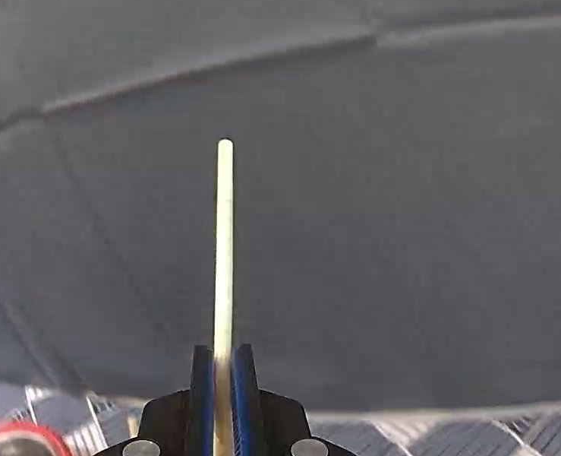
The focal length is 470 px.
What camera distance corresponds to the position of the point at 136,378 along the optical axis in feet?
1.428

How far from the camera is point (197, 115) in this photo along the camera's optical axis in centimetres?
25.6

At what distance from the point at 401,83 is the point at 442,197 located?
0.229ft

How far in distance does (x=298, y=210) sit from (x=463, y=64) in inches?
5.04

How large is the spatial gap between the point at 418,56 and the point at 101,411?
45.9 cm

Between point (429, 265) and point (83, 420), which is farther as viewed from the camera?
point (83, 420)

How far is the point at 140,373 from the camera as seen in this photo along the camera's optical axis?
0.426 meters

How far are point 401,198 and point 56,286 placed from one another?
11.65 inches

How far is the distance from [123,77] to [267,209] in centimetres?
11.6

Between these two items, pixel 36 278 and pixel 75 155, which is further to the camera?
pixel 36 278

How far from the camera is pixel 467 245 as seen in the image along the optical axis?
269mm

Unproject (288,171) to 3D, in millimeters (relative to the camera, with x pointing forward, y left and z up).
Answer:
(266, -5, 32)

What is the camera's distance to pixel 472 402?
1.167 ft

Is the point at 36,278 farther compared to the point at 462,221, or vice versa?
the point at 36,278

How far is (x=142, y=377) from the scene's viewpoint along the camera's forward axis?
42.9 centimetres

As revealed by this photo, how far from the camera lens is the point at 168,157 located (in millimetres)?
275

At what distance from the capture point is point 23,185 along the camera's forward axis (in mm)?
313

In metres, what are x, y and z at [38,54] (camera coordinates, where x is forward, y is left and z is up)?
(0.249, 0.147, 0.111)

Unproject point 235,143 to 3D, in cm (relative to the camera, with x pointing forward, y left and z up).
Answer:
(26.2, 2.5, 4.8)

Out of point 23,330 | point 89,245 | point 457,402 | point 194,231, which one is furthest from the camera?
point 23,330

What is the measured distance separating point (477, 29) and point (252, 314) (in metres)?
0.244

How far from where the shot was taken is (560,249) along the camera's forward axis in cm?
25.5

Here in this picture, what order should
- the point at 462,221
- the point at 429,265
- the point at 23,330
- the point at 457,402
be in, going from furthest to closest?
the point at 23,330
the point at 457,402
the point at 429,265
the point at 462,221
